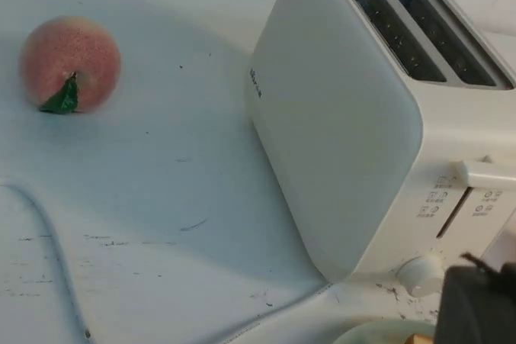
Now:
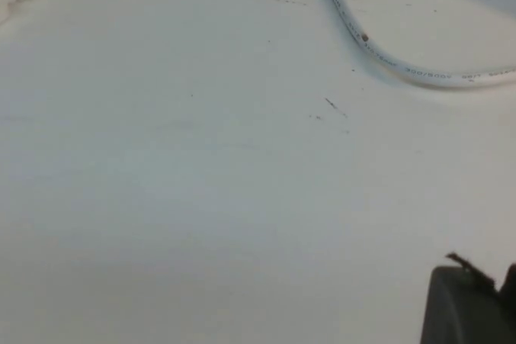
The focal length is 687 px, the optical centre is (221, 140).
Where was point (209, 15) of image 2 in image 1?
out of view
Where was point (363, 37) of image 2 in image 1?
[86, 333]
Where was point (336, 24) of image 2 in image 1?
[66, 315]
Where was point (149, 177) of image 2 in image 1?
out of view
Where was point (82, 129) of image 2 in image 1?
out of view
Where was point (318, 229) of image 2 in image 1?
out of view
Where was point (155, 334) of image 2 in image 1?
out of view
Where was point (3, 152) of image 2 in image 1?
out of view
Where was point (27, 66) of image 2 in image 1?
out of view
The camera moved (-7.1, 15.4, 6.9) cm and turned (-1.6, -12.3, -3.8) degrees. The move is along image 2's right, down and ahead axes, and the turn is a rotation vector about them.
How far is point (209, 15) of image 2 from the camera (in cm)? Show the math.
Match in image 1: out of view, so can't triangulate
Estimated depth ≈ 35.2 cm
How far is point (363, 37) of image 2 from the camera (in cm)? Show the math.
Match in image 1: (86, 333)
Lens distortion: small
With the camera's turn undone = (86, 333) rotated by (1.6, 12.3, 3.8) degrees = (224, 304)
Shift in y = 304 - 37 = 267 px
Pixels from centre = 304 - 140 = 164 px
Depth = (focal length × move down - pixels from centre × move ahead) / shift = (687 × 15.4 - 164 × 6.9) / 267 = (10579.8 - 1131.6) / 267 = 9448.2 / 267 = 35.4 cm
